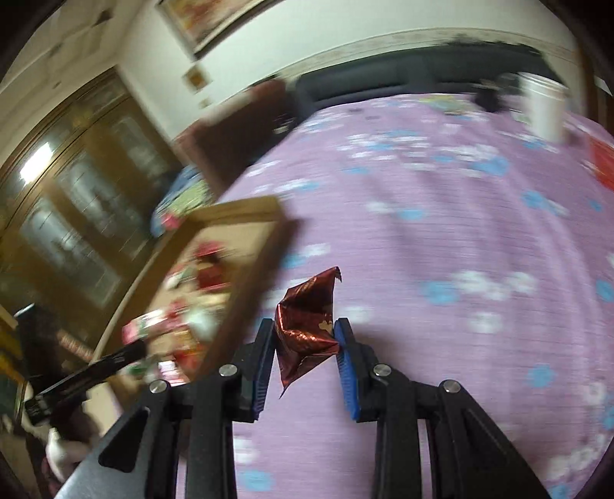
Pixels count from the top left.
Q: what depth is the dark red foil packet at (307, 326) at
A: Approximately 0.109 m.
Q: Could you estimate how far the box at (254, 268) is from the camera?
A: It's roughly 0.230 m from the lens.
Q: Need depth of the spot at pixel (137, 422) from the camera.
A: 0.050 m, roughly.
